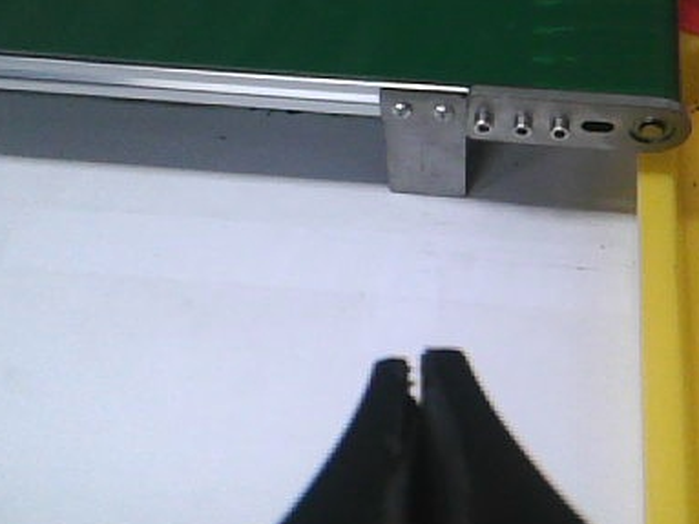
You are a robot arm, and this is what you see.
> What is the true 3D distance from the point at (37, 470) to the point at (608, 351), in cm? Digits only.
21.6
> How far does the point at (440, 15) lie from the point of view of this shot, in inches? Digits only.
13.5
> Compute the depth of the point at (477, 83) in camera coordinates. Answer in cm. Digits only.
32.5
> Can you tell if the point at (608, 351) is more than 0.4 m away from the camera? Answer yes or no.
No.
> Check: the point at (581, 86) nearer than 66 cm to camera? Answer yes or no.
Yes.
